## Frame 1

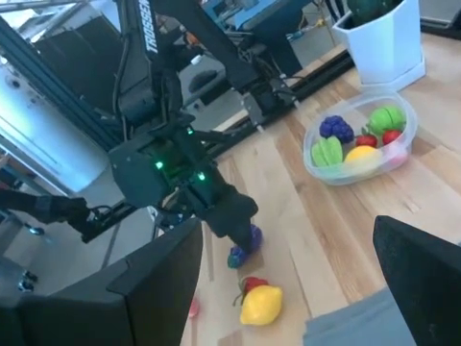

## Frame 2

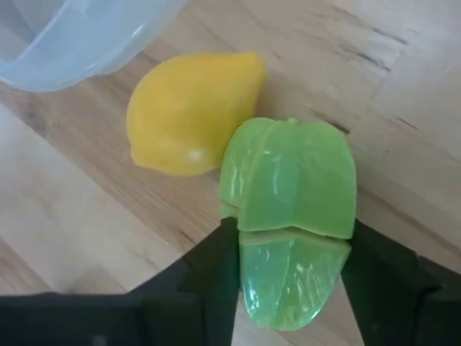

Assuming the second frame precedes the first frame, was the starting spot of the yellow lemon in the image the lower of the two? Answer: no
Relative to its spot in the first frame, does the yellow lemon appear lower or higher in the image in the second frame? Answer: higher
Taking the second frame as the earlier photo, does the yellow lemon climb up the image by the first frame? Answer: no
